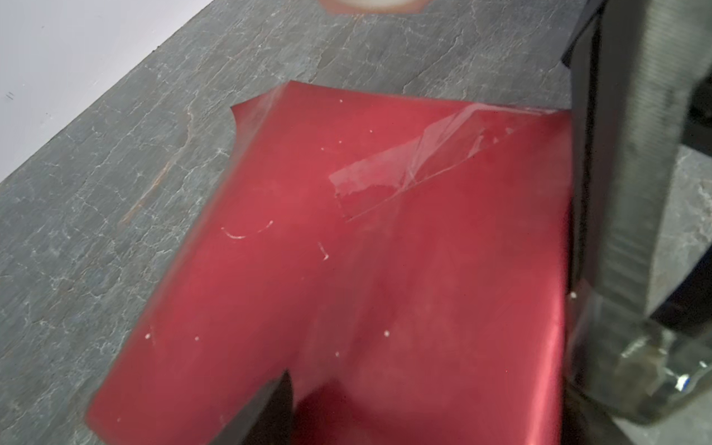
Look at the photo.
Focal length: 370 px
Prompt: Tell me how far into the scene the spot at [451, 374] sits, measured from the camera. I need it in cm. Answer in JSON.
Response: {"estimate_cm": 8.8}

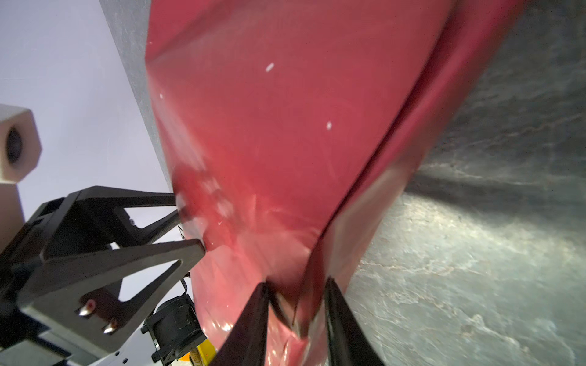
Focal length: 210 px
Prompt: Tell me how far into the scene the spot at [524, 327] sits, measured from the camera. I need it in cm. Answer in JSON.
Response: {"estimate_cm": 9.5}

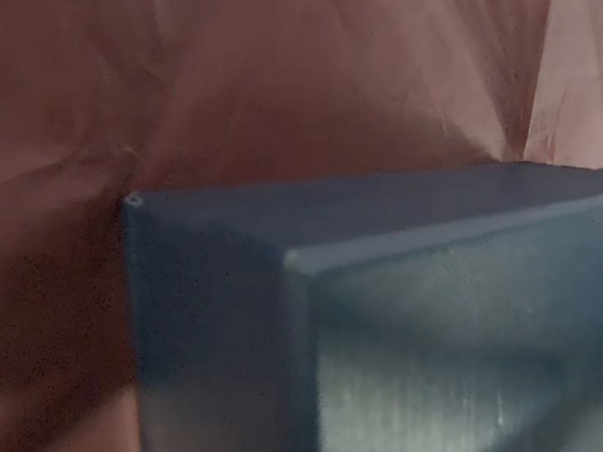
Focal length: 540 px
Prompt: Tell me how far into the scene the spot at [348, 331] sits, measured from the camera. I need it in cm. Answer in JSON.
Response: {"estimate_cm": 7.0}

